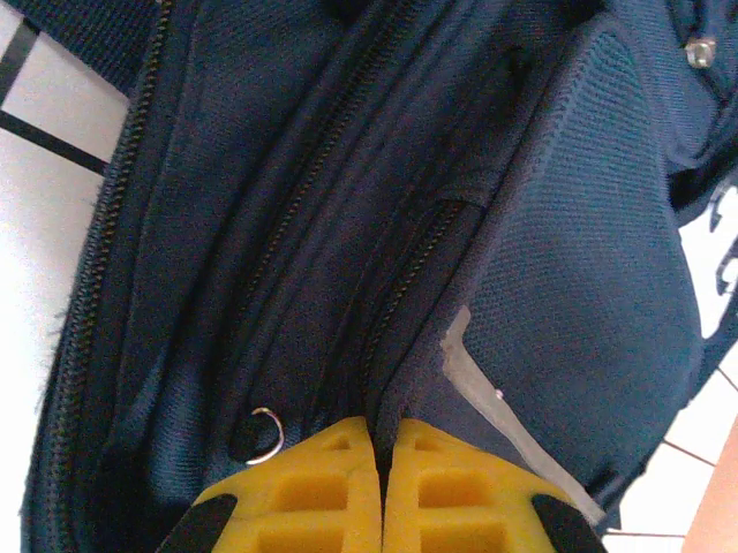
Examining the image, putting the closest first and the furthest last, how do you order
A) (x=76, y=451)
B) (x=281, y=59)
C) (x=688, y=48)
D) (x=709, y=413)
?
(x=76, y=451), (x=281, y=59), (x=688, y=48), (x=709, y=413)

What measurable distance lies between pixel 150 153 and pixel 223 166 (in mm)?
18

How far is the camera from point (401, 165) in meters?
0.113

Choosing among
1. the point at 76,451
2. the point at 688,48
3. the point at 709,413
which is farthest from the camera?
the point at 709,413

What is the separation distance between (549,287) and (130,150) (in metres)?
0.114

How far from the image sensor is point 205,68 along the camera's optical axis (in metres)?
0.102

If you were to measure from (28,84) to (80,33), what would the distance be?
0.059 ft

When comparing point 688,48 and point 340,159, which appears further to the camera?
point 688,48

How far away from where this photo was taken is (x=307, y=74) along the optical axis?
11.6 centimetres

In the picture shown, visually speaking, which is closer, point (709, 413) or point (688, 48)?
point (688, 48)

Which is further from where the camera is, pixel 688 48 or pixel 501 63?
pixel 688 48

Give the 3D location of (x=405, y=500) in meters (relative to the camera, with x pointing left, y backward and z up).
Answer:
(-0.005, -0.063, -0.031)

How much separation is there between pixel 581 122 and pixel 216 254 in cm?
9.5

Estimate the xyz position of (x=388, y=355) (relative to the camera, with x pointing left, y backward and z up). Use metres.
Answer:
(-0.004, -0.089, -0.015)

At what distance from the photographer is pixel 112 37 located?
0.113 meters

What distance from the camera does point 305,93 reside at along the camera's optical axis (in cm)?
11.7

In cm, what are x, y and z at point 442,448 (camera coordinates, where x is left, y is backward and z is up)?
(-1.3, -7.8, -2.9)

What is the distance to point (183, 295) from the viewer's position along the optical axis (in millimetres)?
107

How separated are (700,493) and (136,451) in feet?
2.398

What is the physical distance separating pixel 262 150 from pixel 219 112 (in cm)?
1.3

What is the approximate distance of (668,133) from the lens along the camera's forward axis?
0.519 feet

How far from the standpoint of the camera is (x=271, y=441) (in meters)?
0.109

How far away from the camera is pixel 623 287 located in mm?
162
